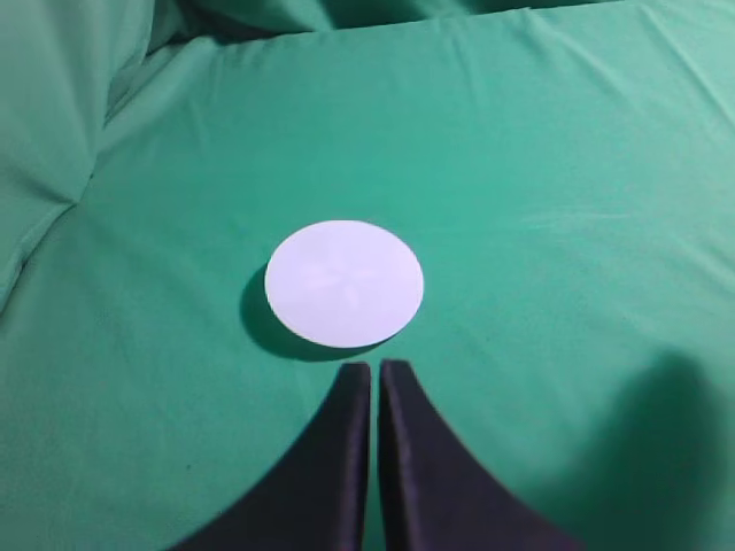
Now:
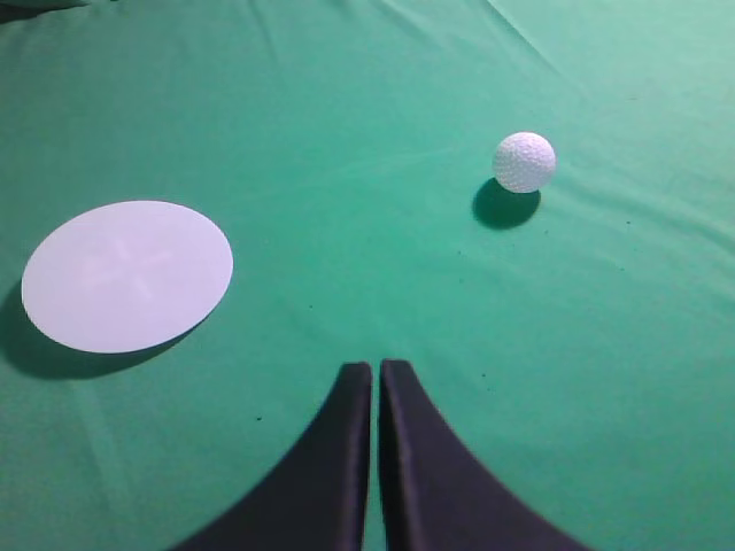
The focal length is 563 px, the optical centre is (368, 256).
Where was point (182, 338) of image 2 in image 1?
[378, 345]
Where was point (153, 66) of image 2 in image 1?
[368, 96]
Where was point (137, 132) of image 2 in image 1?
[352, 157]
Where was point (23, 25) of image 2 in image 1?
[263, 45]
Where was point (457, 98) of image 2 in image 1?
[645, 164]
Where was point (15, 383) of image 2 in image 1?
[254, 354]
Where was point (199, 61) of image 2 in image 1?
[406, 96]
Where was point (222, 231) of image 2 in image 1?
[416, 258]
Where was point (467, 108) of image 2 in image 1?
[654, 176]
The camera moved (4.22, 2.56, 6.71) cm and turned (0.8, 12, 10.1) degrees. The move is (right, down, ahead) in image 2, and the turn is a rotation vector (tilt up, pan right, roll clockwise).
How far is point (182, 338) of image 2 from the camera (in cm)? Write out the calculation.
In image 1: (378, 345)
Lens distortion: small
With the camera's turn undone = (378, 345) rotated by (-0.8, -12, -10.1) degrees = (276, 362)
Shift in x = 276 - 182 = 94 px
Pixels from centre = 276 - 368 = -92 px
Depth = (focal length * move right - pixels from centre * move ahead) / shift = (563 * 4.22 - (-92) * 6.71) / 94 = (2375.86 - (-617.32)) / 94 = 2993.18 / 94 = 31.8 cm
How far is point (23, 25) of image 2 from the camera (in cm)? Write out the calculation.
In image 1: (263, 45)
Lens distortion: small
With the camera's turn undone = (263, 45) rotated by (-0.8, -12, -10.1) degrees = (97, 73)
Shift in x = 97 - 23 = 74 px
Pixels from centre = 97 - 368 = -271 px
Depth = (focal length * move right - pixels from centre * move ahead) / shift = (563 * 4.22 - (-271) * 6.71) / 74 = (2375.86 - (-1818.41)) / 74 = 4194.27 / 74 = 56.7 cm
